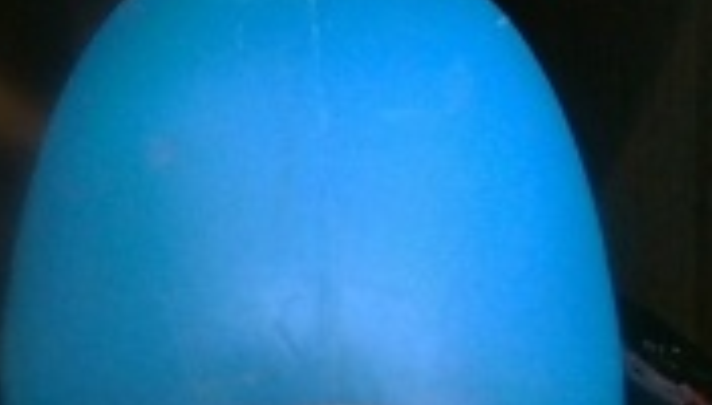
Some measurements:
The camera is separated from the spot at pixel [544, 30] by 14.5 centimeters.
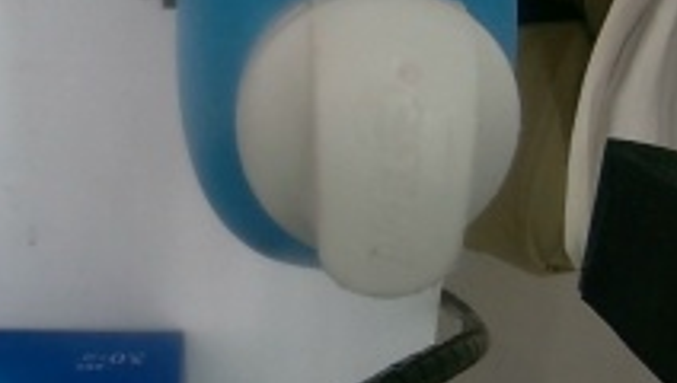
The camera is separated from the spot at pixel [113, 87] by 33.2 centimeters.
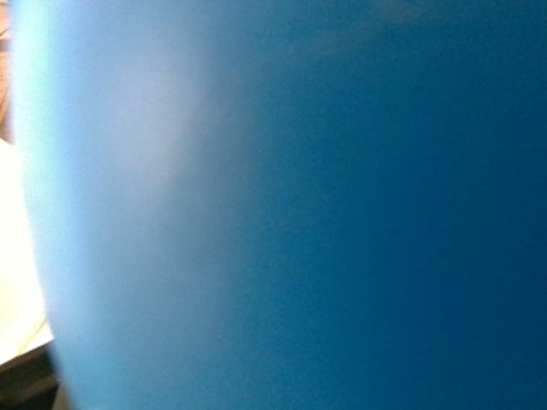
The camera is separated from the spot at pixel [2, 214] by 32.0 centimeters.
